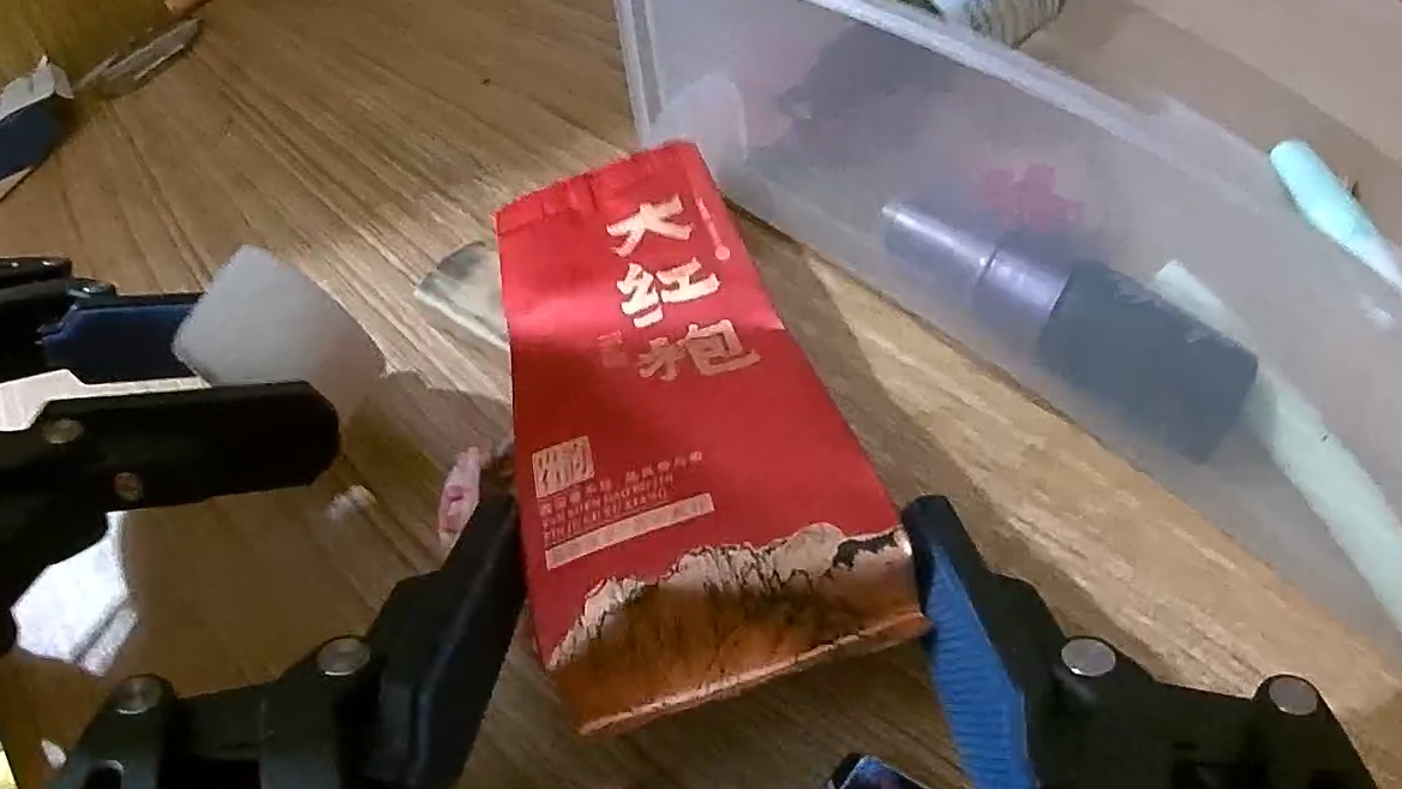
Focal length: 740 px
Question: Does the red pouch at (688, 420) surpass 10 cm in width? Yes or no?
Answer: No

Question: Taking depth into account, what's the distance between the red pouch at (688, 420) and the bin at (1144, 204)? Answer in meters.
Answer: 0.081 m

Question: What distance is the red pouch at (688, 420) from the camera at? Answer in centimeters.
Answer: 12.0 cm

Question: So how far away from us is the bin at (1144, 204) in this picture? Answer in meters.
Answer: 0.099 m

